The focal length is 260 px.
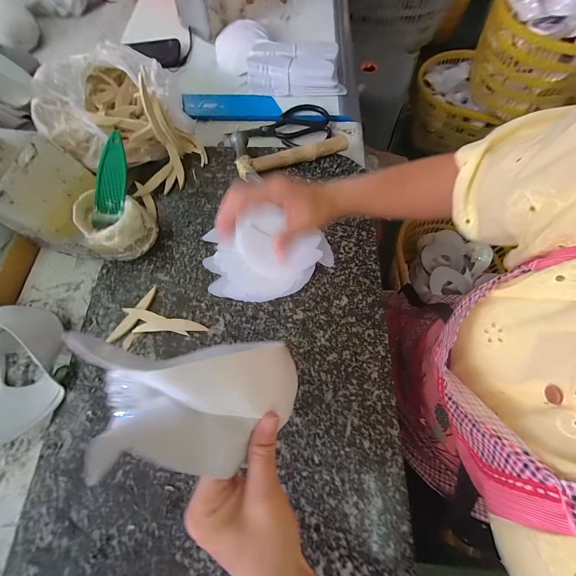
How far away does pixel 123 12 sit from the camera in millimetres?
689

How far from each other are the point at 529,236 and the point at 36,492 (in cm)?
51.1

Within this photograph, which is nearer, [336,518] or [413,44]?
[336,518]

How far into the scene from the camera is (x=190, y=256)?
0.37m

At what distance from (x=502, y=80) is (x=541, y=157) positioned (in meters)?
1.19

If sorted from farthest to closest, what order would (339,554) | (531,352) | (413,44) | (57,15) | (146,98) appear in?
1. (413,44)
2. (57,15)
3. (146,98)
4. (339,554)
5. (531,352)

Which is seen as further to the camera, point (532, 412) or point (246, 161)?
point (246, 161)

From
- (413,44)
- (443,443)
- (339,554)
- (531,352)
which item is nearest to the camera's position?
(531,352)

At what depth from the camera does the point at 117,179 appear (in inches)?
12.76

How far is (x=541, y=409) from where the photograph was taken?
19.4cm

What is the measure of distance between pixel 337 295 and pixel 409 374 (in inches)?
6.58

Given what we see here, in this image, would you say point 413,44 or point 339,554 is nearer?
point 339,554

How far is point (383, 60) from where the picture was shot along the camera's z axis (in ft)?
3.83

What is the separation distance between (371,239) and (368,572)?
0.36 meters

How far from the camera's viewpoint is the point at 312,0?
647 millimetres

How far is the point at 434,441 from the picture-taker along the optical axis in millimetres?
335

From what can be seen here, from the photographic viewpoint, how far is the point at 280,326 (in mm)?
329

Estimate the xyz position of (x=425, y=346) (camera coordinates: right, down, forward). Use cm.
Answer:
(19.5, 8.3, 36.9)

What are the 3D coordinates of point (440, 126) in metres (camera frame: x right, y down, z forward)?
(0.710, -0.751, 1.217)

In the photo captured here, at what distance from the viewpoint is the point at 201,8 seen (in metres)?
0.53

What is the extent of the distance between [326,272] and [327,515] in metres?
0.27

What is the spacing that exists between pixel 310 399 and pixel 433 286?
887 millimetres

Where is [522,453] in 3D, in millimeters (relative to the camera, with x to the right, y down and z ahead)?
(160, 113, 178)
